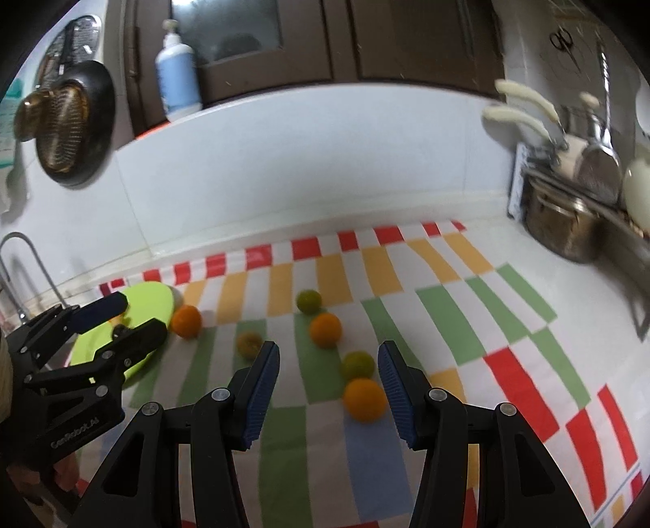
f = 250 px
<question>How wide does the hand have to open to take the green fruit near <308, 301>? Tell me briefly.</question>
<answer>The physical width of the green fruit near <308, 301> comes out to 2.9 centimetres.</answer>
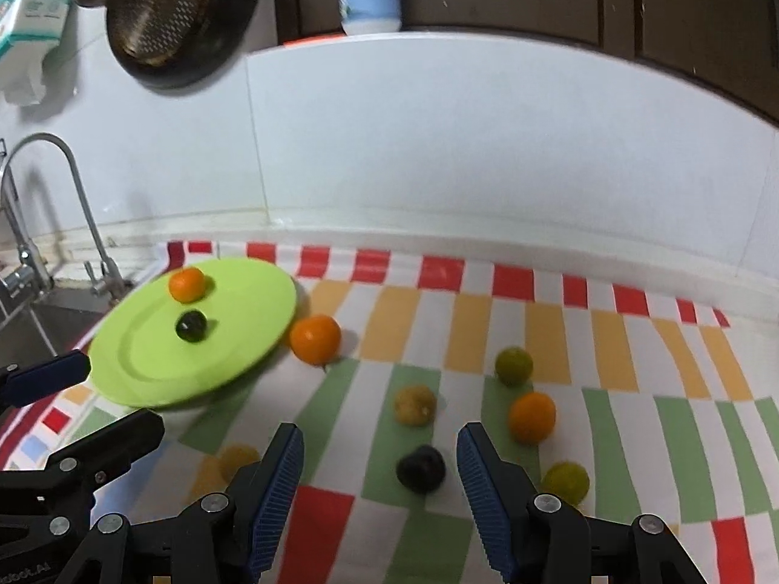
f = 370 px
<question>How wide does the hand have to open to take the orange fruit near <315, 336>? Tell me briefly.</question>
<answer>The physical width of the orange fruit near <315, 336> comes out to 3.9 centimetres.</answer>
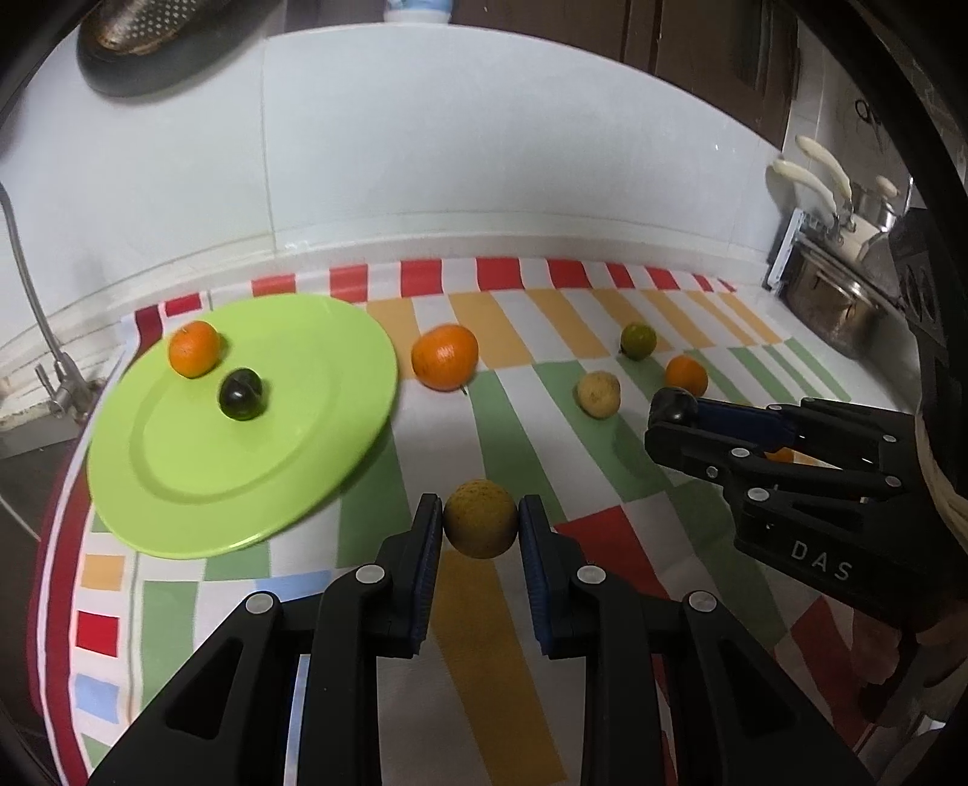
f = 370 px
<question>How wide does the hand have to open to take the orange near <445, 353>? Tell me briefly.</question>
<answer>The physical width of the orange near <445, 353> comes out to 3.8 centimetres.</answer>
